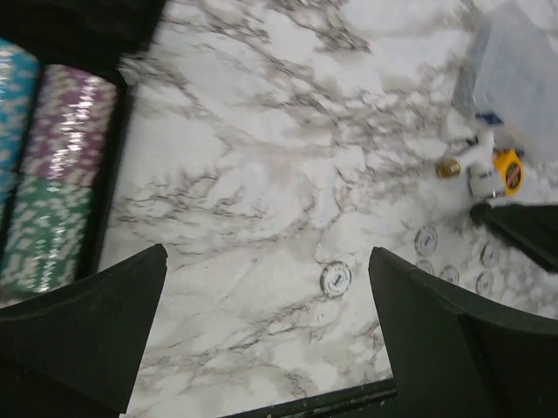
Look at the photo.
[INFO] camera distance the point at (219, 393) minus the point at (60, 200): 11.4 cm
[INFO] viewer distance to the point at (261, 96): 30.8 cm
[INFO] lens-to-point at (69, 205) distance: 20.5 cm
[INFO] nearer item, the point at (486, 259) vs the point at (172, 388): the point at (172, 388)
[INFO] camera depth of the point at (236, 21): 29.1 cm
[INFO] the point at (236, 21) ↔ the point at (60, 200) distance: 20.3 cm
